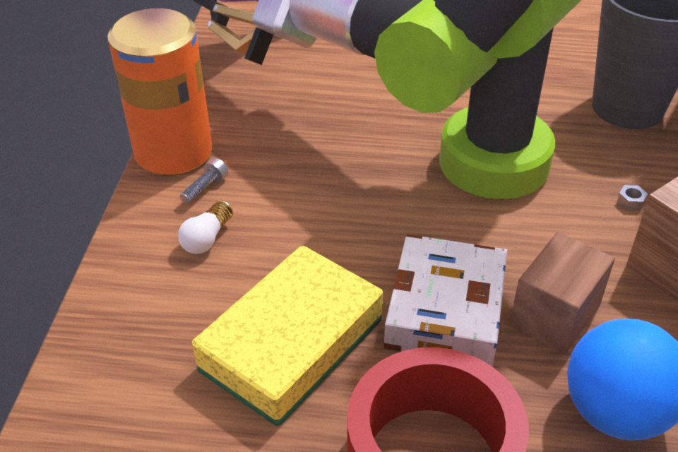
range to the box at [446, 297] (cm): 56.1
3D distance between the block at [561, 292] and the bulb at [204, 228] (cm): 25.7
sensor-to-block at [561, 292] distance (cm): 53.5
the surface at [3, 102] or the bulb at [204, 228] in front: bulb at [204, 228]
